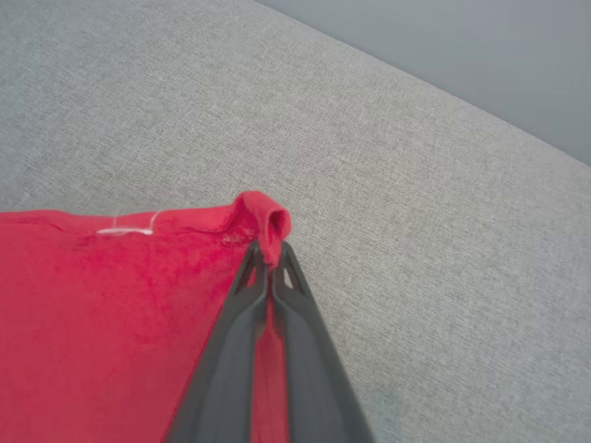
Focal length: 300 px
depth reading for point x=321, y=50 (cm) = 24
larger camera distance point x=189, y=226 or point x=49, y=162 = point x=49, y=162
measured depth of point x=106, y=371 (cm) = 13
point x=409, y=45 z distance from camera (cm) = 36
range to point x=77, y=79 (cm) = 19
distance between point x=189, y=226 and point x=49, y=162 (cm) = 11
estimated 3D distance, point x=77, y=79 to point x=409, y=45 (cm) = 34
